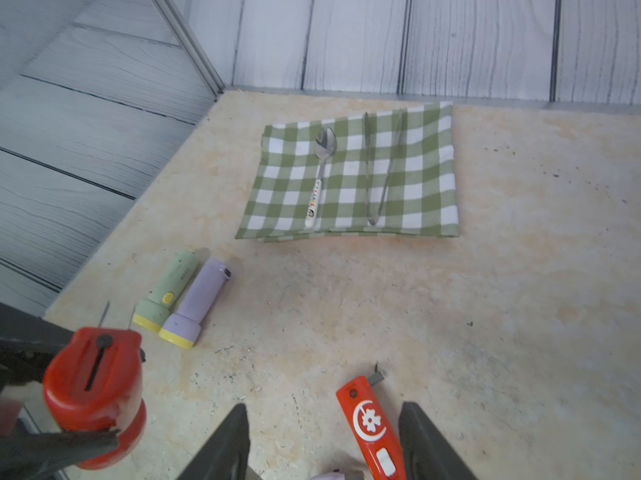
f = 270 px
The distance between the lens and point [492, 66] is 39.4 cm.
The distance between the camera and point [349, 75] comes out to 52.3 cm.
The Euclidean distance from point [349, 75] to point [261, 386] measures 51.3 cm.
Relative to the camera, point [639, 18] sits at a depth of 29.4 cm.
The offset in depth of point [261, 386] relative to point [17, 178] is -17.4 cm.
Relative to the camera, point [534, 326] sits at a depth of 25.7 cm.
